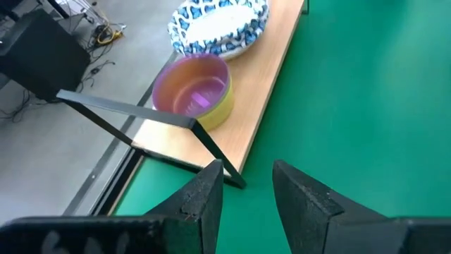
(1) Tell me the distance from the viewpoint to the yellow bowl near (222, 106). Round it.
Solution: 1 ft
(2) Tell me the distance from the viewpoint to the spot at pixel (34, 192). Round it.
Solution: 5 ft
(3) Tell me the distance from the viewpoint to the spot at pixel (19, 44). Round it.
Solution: 6 ft
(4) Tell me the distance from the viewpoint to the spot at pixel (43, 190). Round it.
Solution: 5 ft
